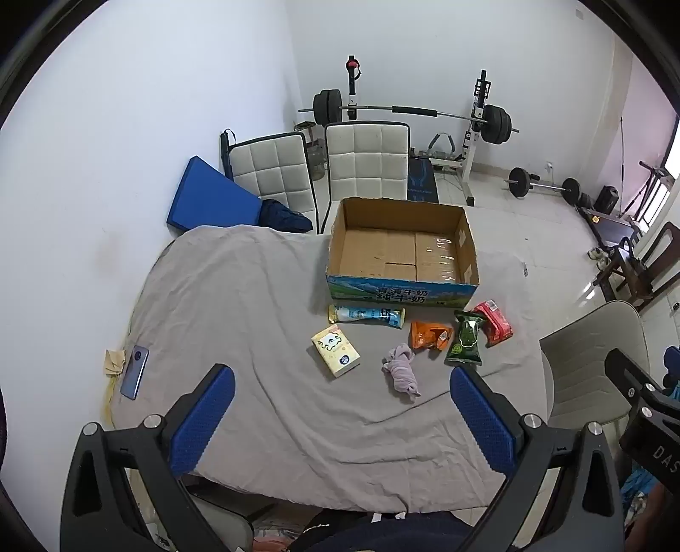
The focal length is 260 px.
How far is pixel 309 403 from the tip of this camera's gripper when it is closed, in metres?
0.44

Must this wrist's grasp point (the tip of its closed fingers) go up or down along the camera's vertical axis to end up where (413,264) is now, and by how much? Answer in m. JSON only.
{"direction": "up", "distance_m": 0.096}

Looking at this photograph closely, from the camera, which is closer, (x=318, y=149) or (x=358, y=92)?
(x=358, y=92)

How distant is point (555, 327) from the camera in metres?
1.25

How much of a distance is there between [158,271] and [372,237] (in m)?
0.69

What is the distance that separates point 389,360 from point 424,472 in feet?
0.85

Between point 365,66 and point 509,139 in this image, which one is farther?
point 509,139

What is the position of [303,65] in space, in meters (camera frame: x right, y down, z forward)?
(-0.317, -1.838, 1.556)

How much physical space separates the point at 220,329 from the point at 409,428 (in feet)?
1.65

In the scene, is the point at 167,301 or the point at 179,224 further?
the point at 179,224

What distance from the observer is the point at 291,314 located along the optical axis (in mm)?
629

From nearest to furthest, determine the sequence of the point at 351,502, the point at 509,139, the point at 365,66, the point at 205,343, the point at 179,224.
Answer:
the point at 351,502 < the point at 205,343 < the point at 179,224 < the point at 365,66 < the point at 509,139

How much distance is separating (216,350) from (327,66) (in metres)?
2.20

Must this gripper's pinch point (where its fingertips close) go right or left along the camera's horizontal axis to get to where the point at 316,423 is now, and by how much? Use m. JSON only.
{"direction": "left", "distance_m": 0.051}

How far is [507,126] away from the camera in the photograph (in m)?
1.35

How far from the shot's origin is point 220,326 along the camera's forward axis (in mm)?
611

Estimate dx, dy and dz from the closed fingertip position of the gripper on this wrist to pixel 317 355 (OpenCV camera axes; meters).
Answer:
(-0.054, 0.119, 0.438)

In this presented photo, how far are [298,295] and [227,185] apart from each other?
0.69 m

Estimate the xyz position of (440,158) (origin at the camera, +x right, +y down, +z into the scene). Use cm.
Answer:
(92.0, -119.2, 207.5)

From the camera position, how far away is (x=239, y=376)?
54.2cm

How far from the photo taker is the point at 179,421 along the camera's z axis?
0.07 m

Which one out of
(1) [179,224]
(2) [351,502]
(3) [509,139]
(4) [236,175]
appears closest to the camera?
(2) [351,502]

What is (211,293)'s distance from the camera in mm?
662

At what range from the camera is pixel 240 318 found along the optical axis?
2.047 feet

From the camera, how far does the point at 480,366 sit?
0.52 meters

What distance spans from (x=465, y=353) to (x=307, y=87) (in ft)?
7.55

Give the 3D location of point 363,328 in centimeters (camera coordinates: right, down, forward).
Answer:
(5.1, 9.8, 60.0)
